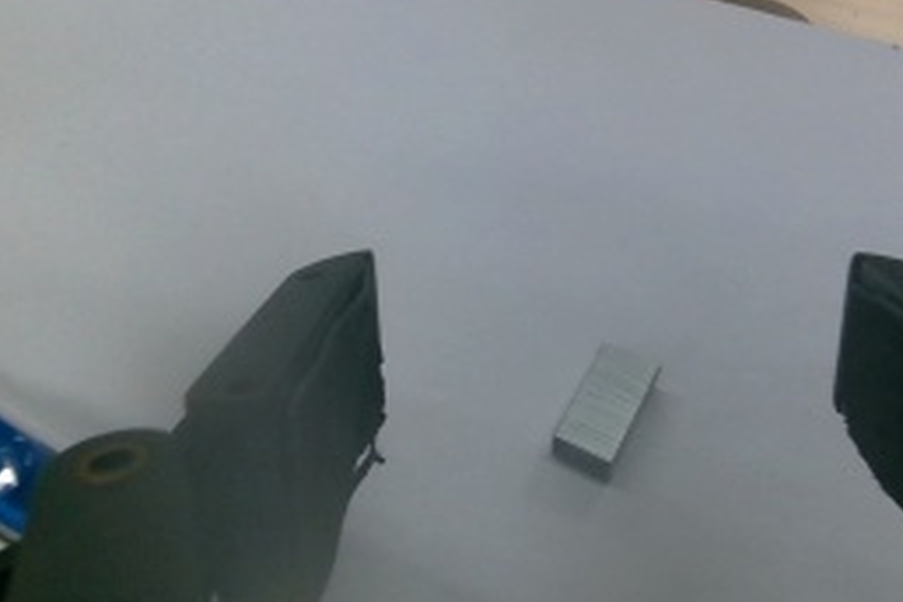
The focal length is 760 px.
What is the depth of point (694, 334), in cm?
16.7
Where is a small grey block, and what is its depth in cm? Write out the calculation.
Pixel: (596, 421)
Opposite edges: (577, 463), (629, 352)
Apparent span = sqrt((629 - 577)^2 + (463 - 352)^2) = 123 px
Physical span ≈ 2.5 cm
Distance from the camera = focal length * physical span / apparent span = 760 * 2.5 / 123 = 15.4 cm
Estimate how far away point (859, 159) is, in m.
0.20
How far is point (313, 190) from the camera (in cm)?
19.1
